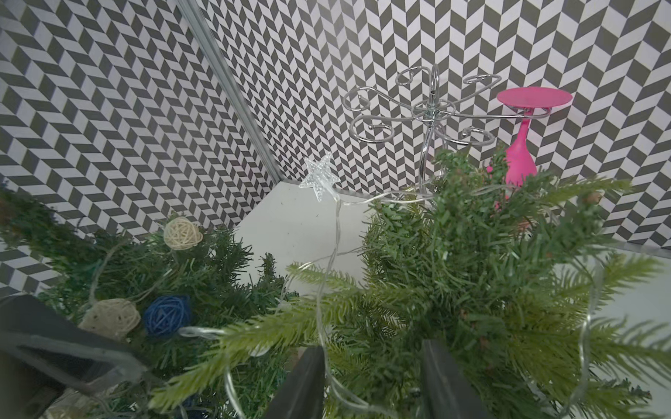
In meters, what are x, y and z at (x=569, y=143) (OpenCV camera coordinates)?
(0.396, -0.105, 0.401)

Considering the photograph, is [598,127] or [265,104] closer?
[598,127]

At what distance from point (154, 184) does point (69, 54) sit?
10.79 inches

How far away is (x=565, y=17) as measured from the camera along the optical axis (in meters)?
0.313

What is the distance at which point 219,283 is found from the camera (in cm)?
25.1

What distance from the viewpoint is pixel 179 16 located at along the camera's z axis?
622 mm

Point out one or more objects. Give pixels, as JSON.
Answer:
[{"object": "star bulb", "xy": [318, 177]}, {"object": "wire", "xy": [331, 254]}]

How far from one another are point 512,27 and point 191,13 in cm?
69.2

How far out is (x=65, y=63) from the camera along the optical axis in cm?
50.0

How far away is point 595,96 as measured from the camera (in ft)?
1.130

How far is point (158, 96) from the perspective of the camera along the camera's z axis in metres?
0.625

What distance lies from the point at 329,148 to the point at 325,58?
22.2 cm

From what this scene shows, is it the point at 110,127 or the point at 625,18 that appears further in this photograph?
the point at 110,127

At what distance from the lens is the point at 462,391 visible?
64mm

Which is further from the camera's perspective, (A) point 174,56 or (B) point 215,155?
(B) point 215,155

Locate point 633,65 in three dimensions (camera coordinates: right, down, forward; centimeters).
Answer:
(38.8, -17.6, 30.5)

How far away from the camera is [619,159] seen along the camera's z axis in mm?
379

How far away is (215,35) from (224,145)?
0.891 feet
